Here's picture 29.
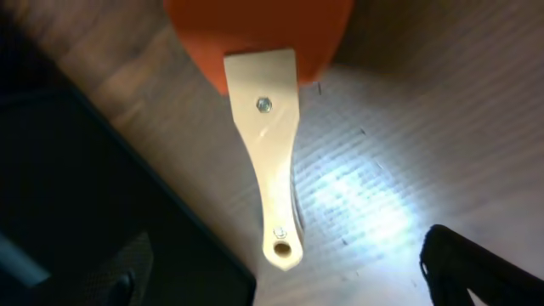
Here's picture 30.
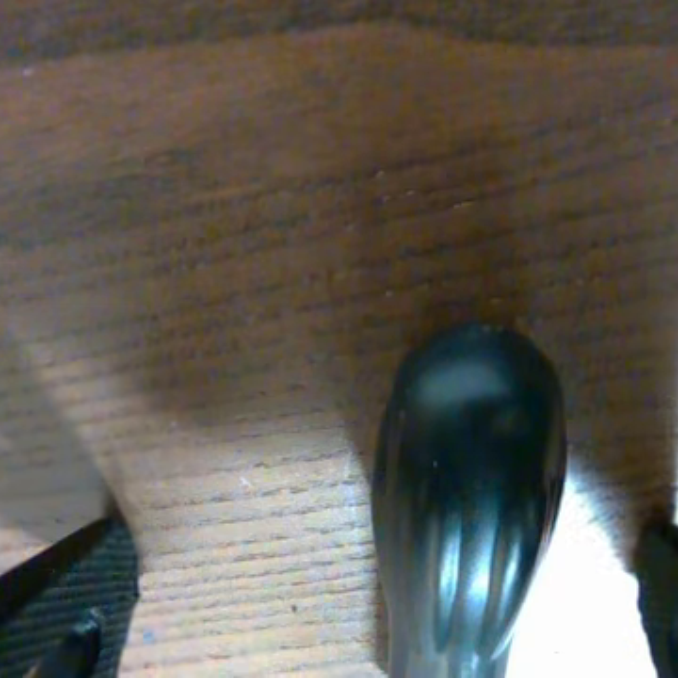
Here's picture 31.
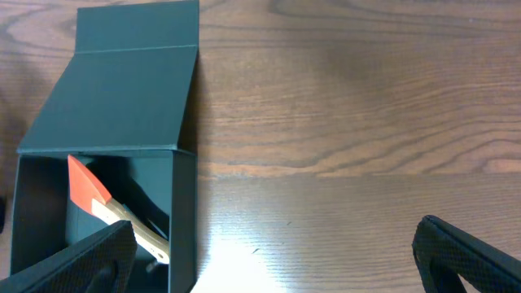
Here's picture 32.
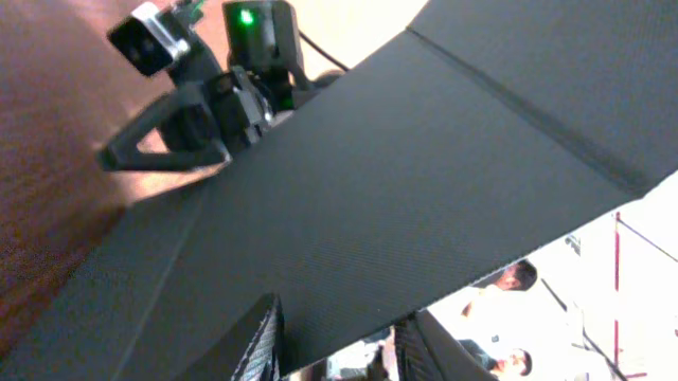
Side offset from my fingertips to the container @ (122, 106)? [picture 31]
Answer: Left: 18 centimetres.
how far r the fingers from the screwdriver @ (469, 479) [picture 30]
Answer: 4 centimetres.
